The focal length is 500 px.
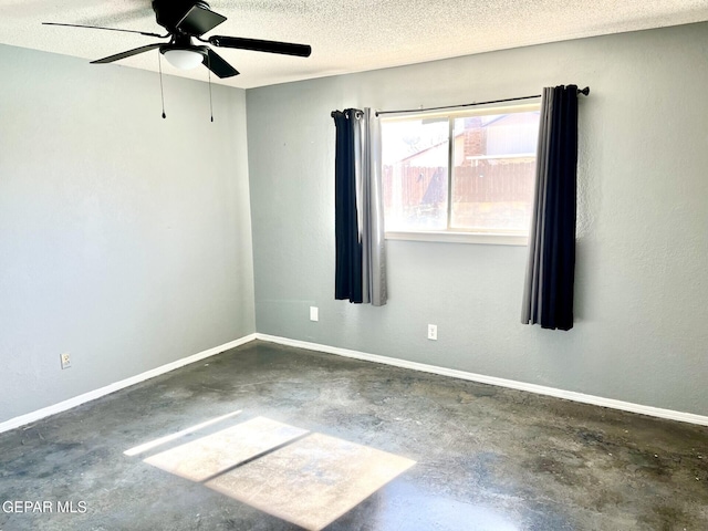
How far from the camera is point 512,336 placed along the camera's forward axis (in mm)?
3510

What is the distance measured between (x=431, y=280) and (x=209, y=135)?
2192mm

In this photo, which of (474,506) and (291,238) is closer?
(474,506)

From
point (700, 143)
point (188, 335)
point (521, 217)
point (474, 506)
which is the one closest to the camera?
point (474, 506)

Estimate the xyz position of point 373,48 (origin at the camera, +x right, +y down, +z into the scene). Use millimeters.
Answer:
(123, -1380, 3184)

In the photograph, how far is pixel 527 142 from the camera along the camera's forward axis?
3.35 metres

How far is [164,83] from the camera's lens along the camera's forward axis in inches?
149

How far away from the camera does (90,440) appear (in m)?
2.87

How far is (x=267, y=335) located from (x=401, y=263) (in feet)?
5.23

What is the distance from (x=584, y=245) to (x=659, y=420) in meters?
1.15

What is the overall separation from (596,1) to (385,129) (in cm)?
178

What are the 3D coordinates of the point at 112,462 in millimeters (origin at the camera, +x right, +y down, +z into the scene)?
(-1268, 1036, 2631)

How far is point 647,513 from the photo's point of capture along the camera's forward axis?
2176 millimetres

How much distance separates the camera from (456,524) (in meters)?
2.12

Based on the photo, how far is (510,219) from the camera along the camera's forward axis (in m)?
3.46

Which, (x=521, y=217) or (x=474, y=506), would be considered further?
(x=521, y=217)

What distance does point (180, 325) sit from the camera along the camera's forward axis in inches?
160

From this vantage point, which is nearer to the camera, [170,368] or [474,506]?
[474,506]

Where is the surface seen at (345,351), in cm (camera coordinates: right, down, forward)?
(-7, 73, 429)

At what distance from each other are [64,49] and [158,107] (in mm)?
786

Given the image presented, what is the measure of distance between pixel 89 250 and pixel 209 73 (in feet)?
5.05

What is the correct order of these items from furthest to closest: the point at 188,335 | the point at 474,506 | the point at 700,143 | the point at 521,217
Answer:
the point at 188,335 → the point at 521,217 → the point at 700,143 → the point at 474,506

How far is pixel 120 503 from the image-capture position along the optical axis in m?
2.28
